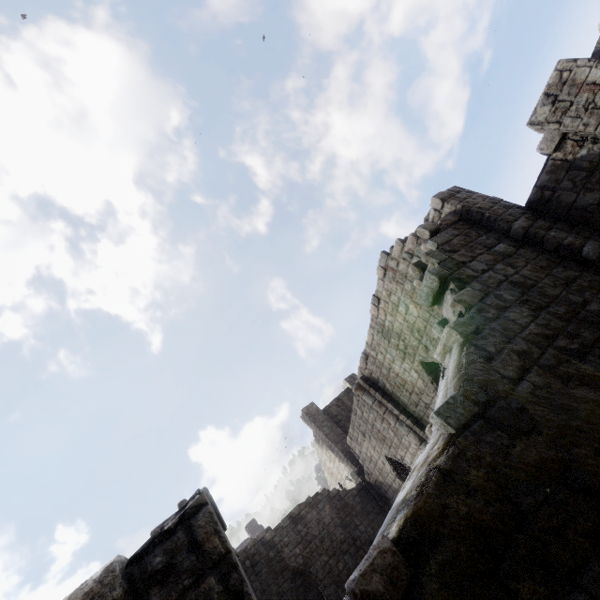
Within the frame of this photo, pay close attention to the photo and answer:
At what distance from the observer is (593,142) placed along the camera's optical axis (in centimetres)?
676

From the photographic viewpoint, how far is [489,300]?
18.6 ft

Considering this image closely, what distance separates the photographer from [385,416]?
47.8 ft

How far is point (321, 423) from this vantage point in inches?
952

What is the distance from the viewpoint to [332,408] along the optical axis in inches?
1010

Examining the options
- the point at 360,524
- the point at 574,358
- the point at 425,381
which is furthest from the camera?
the point at 360,524

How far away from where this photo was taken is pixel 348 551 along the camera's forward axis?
1812 cm

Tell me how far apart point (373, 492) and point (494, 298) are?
19.5 meters

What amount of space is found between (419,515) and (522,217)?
760 cm

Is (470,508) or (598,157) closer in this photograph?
(470,508)

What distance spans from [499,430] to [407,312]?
26.2 feet

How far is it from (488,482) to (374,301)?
954 cm

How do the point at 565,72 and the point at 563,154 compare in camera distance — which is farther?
the point at 563,154

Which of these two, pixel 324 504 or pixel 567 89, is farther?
pixel 324 504

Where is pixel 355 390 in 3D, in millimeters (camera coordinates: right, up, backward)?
(2872, -4658, -15445)

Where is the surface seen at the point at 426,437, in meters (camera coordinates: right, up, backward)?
(5.52, -6.02, -13.14)

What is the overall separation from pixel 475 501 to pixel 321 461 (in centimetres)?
2706

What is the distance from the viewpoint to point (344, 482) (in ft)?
79.8

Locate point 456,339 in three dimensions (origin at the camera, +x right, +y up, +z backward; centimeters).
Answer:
(261, -67, -502)

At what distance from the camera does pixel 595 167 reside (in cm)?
682

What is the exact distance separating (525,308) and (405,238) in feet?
19.2

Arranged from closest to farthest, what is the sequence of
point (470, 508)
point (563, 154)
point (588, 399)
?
point (470, 508)
point (588, 399)
point (563, 154)

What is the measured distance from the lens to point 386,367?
1385cm
